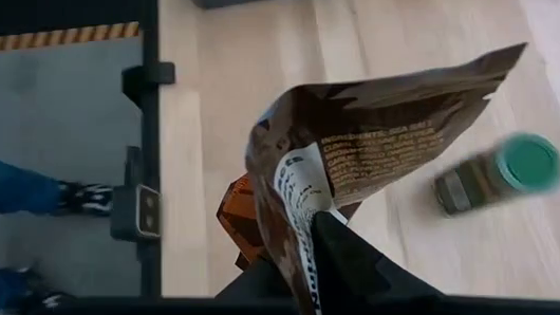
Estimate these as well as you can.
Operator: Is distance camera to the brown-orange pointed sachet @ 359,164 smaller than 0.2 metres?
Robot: yes
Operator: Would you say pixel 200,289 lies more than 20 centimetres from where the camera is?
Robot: yes
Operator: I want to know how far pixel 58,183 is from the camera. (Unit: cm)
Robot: 108.7 centimetres
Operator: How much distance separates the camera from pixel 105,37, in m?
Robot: 1.376 metres
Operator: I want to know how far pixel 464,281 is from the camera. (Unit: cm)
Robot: 31.1 centimetres
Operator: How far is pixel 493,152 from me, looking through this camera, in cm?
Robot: 24.2 centimetres
